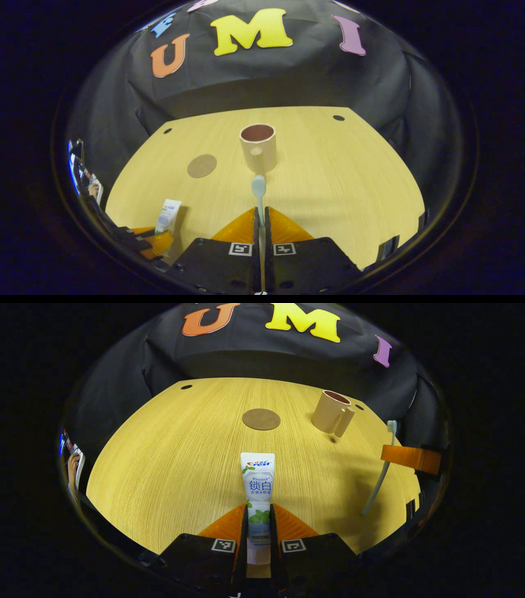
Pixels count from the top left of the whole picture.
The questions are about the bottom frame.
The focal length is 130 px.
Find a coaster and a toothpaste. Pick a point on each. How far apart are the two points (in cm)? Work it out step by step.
Coaster: at (262, 418), depth ≈ 27.9 cm
Toothpaste: at (258, 489), depth ≈ 13.0 cm
Gap across the image ≈ 12.8 cm
Depth gap = 27.9 - 13.0 = 14.9 cm
Total distance = √(gap across the image² + depth gap²) = √(12.8² + 14.9²) = 19.6 cm
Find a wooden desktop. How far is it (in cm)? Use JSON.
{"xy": [172, 459], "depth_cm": 18.9}
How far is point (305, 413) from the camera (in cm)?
32.4
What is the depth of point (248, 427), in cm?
26.0
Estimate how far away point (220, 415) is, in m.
0.282
